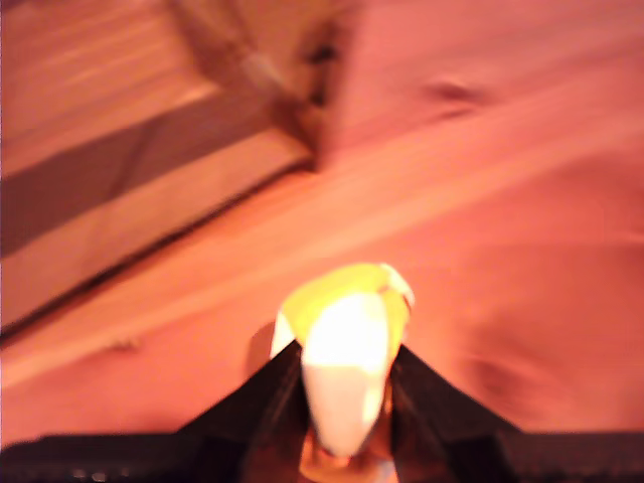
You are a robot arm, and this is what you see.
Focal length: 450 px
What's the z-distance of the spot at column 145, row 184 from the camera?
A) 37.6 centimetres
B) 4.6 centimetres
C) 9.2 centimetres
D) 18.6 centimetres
D
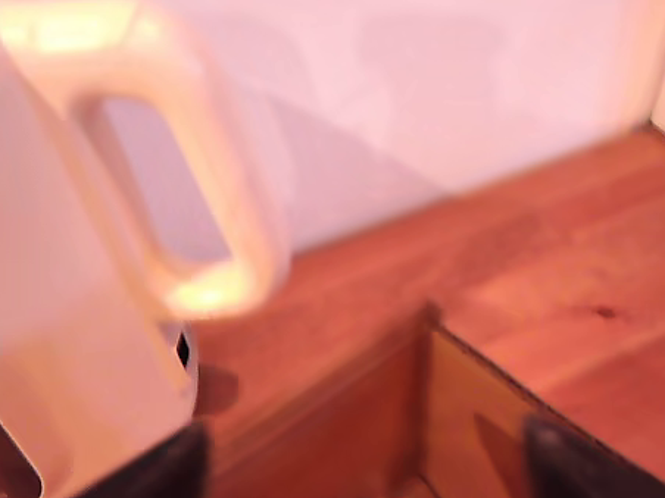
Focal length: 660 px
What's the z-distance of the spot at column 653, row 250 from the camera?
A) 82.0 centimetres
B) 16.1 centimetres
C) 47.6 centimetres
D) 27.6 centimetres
C
